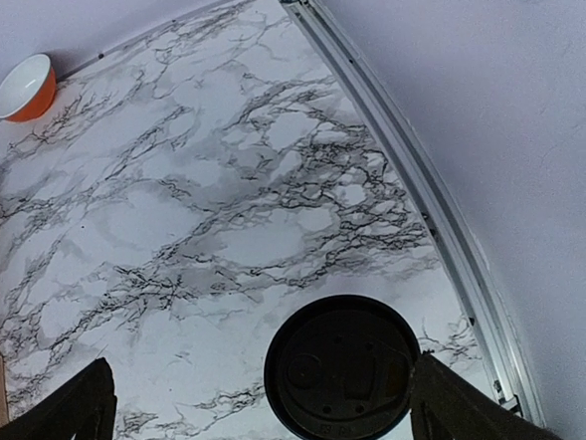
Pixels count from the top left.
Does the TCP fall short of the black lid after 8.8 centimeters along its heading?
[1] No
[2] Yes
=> 1
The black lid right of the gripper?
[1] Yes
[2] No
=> 1
